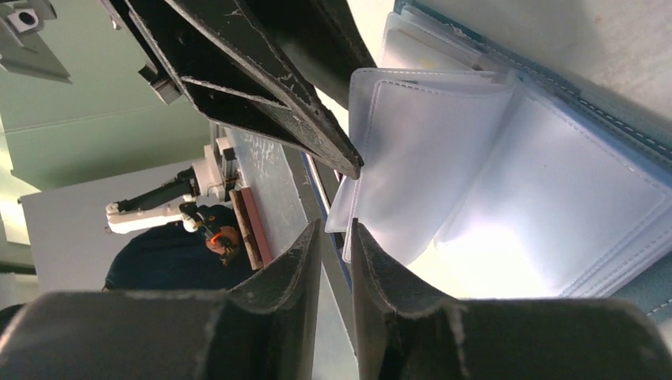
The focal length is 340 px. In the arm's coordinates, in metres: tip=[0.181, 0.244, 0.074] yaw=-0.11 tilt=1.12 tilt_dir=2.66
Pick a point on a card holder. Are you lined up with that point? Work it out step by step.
Card holder: pixel (634, 151)
Where the gripper would land, going straight down: (372, 216)
Offset right in the image ≈ 0.066 m
Offset up in the image ≈ 0.052 m
Image right, in the arm's axes = (cos(yaw), sin(yaw)) = (cos(-0.11), sin(-0.11)) = (0.994, -0.110)
Image up, in the arm's axes = (-sin(yaw), cos(yaw)) = (0.110, 0.994)
Move = offset right × image right + offset up × image up = 0.066 × (0.994, -0.110) + 0.052 × (0.110, 0.994) = (0.071, 0.044) m
Goal = tip + move = (0.181, 0.244) + (0.071, 0.044) = (0.252, 0.288) m
Length of the move = √(0.071² + 0.044²) = 0.084 m
Lined up (within 0.02 m)? 0.084 ≥ 0.02, so no
